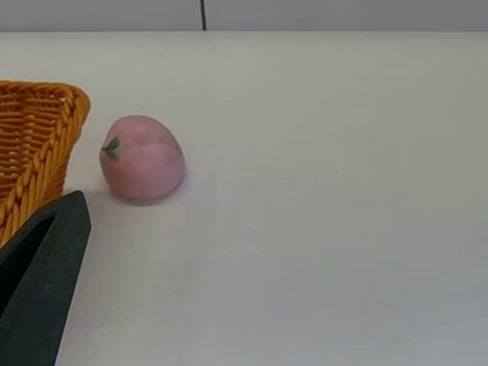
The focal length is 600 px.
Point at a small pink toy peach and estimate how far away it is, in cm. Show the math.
Pixel: (143, 159)
Edge pixels: (127, 117), (156, 203)
Span in the image = sqrt((156 - 127)**2 + (203 - 117)**2) = 91 px
True span ~ 6.5 cm
Distance from the camera = focal length * true span / span in the image = 600 * 6.5 / 91 = 42.9 cm
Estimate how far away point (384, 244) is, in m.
0.388
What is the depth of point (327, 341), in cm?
32.6
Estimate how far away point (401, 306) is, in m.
0.345
